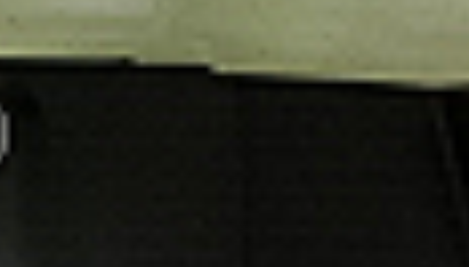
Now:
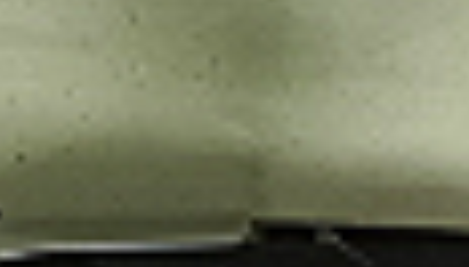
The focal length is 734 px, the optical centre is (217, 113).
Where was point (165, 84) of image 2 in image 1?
[145, 7]
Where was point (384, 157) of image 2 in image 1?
[351, 62]
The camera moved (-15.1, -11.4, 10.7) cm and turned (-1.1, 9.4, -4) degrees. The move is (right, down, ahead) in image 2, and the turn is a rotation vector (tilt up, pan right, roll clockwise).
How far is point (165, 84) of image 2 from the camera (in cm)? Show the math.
Match in image 1: (145, 7)
Lens distortion: small
With the camera's turn undone = (145, 7) rotated by (1.1, -9.4, 4) degrees = (28, -20)
Shift in x = 28 - 165 = -137 px
Pixels from centre = 28 - 217 = -189 px
Depth = (focal length * move right - pixels from centre * move ahead) / shift = (734 * (-15.1) - (-189) * 10.7) / (-137) = (-11083.4 - (-2022.3)) / (-137) = -9061.1 / (-137) = 66.1 cm
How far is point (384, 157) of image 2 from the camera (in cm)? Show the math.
Match in image 1: (351, 62)
Lens distortion: small
With the camera's turn undone = (351, 62) rotated by (1.1, -9.4, 4) degrees = (233, 54)
Shift in x = 233 - 384 = -151 px
Pixels from centre = 233 - 217 = 16 px
Depth = (focal length * move right - pixels from centre * move ahead) / shift = (734 * (-15.1) - 16 * 10.7) / (-151) = (-11083.4 - 171.2) / (-151) = -11254.6 / (-151) = 74.5 cm
